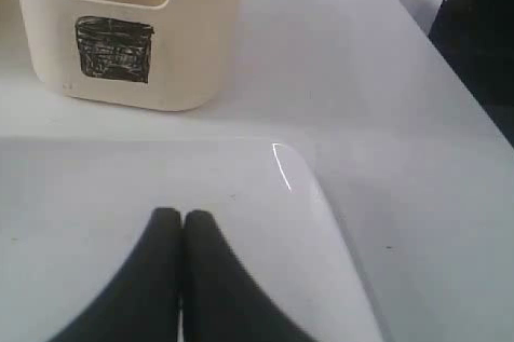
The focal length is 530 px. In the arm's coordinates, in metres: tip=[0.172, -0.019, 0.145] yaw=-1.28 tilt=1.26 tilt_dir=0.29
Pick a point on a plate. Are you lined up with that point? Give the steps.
Plate: at (55, 234)
Going straight down, the gripper lands: below the image
Error right in the image ≈ -0.072 m
Error up in the image ≈ 0.132 m
Image right, in the arm's axes = (cos(yaw), sin(yaw)) = (cos(-1.28), sin(-1.28)) = (0.287, -0.958)
Image up, in the arm's axes = (-sin(yaw), cos(yaw)) = (0.958, 0.287)
Move = error right × image right + error up × image up = -0.072 × (0.287, -0.958) + 0.132 × (0.958, 0.287) = (0.106, 0.107) m
Target = tip + move = (0.172, -0.019) + (0.106, 0.107) = (0.278, 0.088) m
Distance to move = √(0.106² + 0.107²) = 0.151 m
Lined up (within 0.02 m)? 0.151 ≥ 0.02, so no
